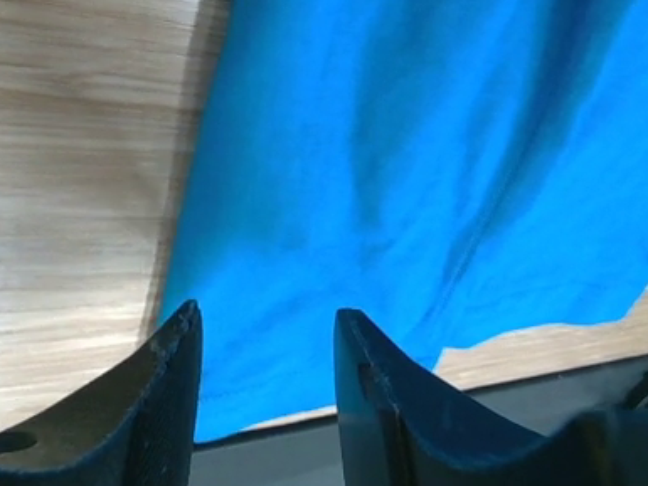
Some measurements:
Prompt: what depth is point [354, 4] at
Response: 12.5 cm

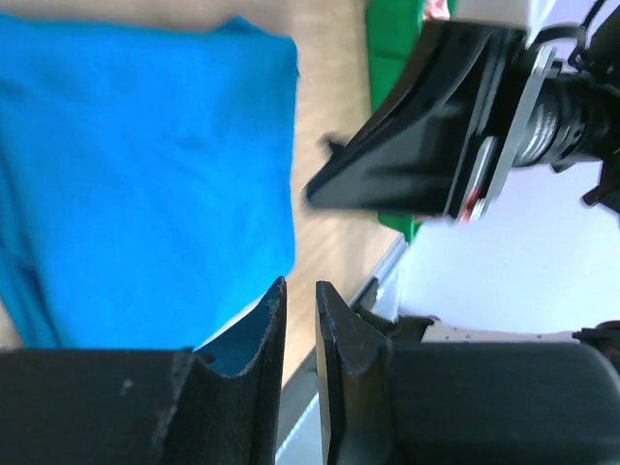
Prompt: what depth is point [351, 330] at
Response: 8.9 cm

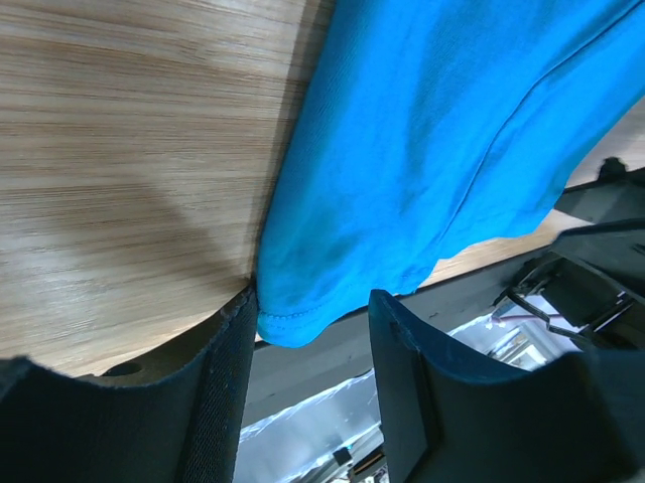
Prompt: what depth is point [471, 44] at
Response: 10.3 cm

